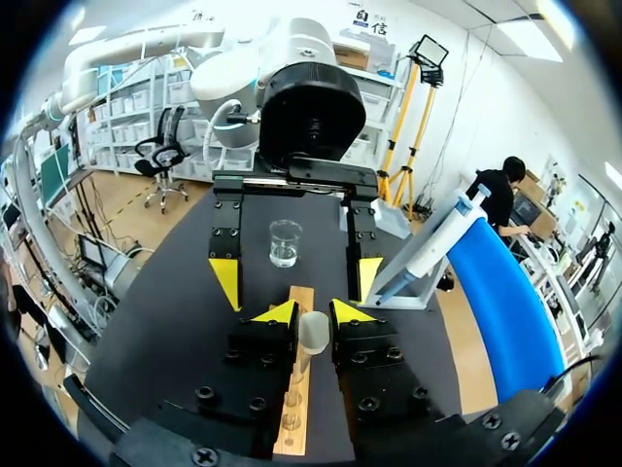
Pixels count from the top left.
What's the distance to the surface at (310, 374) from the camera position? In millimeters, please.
261 mm

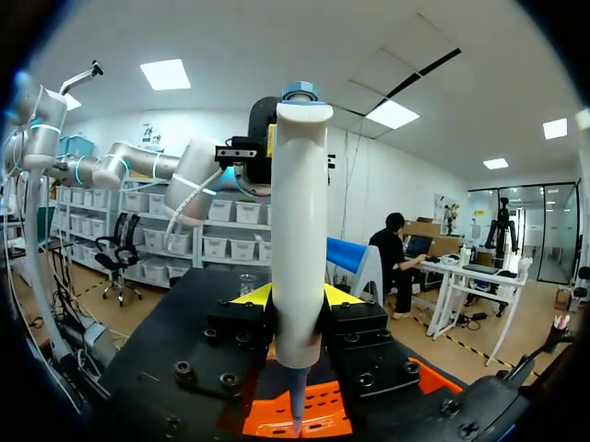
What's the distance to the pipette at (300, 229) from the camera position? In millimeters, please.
81 mm

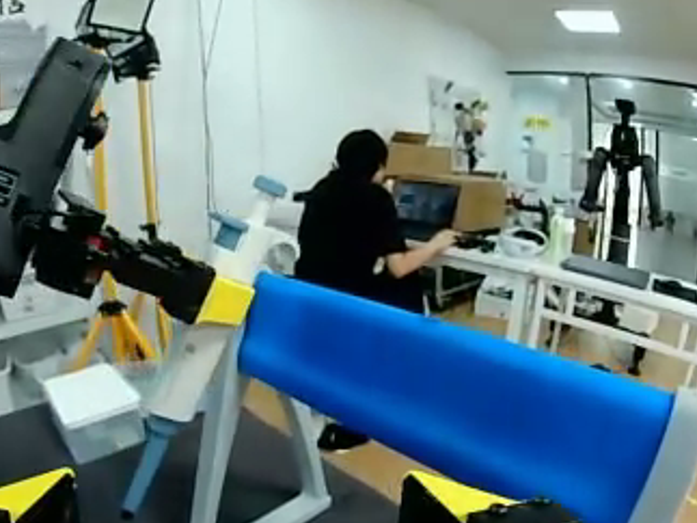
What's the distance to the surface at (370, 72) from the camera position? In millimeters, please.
3505 mm

